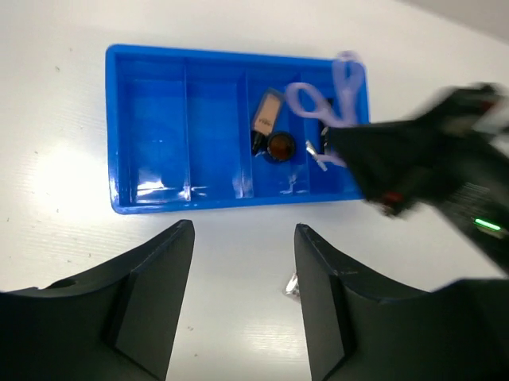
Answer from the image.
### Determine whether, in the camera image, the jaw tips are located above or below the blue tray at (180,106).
below

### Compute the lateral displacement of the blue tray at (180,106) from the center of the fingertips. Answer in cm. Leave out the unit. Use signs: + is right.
-10.4

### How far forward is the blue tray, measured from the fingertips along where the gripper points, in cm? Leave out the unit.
30.5

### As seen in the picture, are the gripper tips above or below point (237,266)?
above

